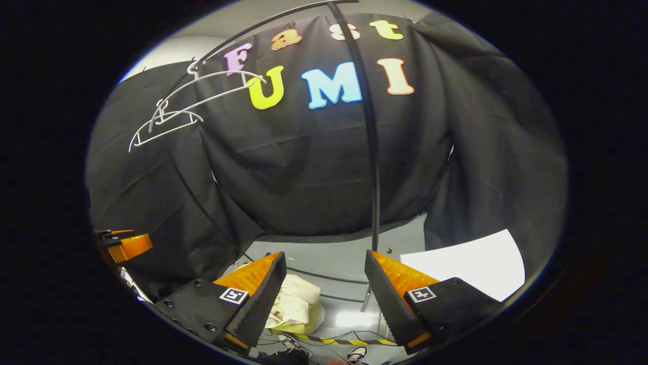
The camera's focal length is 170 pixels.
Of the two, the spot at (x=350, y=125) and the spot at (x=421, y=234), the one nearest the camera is the spot at (x=350, y=125).
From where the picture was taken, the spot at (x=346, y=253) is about 114.5 cm away.
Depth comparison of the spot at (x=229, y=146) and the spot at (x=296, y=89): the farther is the spot at (x=229, y=146).
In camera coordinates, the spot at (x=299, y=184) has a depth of 107.6 cm.
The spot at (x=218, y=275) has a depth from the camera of 105.4 cm.
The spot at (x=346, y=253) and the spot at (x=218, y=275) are 123.3 cm apart.
